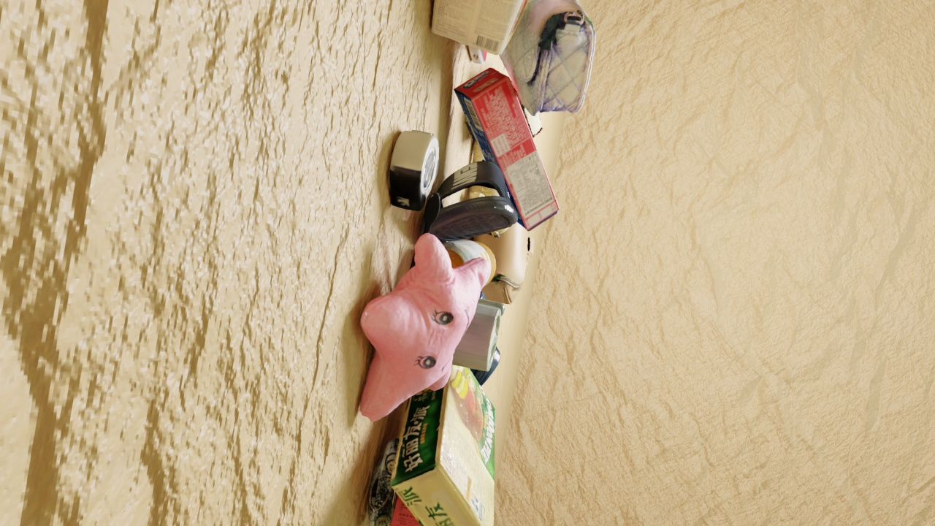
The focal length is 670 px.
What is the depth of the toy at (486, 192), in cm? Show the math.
Edge pixels: (473, 141), (505, 231)
Real size parallel to the image plane ≈ 14.5 cm
Size in pixels = √((505 − 473)² + (231 − 141)²) = 96 px
Depth = focal length × real size ÷ size in pixels = 670 × 14.5 ÷ 96 = 101.2 cm
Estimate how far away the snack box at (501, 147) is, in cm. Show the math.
Edge pixels: (477, 74), (539, 225)
Real size parallel to the image plane ≈ 20.6 cm
Size in pixels = √((539 − 477)² + (225 − 74)²) = 163 px
Depth = focal length × real size ÷ size in pixels = 670 × 20.6 ÷ 163 = 84.7 cm
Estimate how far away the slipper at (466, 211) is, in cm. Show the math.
Edge pixels: (421, 231), (513, 203)
Real size parallel to the image plane ≈ 11.6 cm
Size in pixels = √((513 − 421)² + (231 − 203)²) = 96 px
Depth = focal length × real size ÷ size in pixels = 670 × 11.6 ÷ 96 = 81.0 cm
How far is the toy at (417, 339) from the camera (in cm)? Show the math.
Edge pixels: (443, 245), (373, 421)
Real size parallel to the image plane ≈ 18.7 cm
Size in pixels = √((443 − 373)² + (421 − 245)²) = 189 px
Depth = focal length × real size ÷ size in pixels = 670 × 18.7 ÷ 189 = 66.3 cm
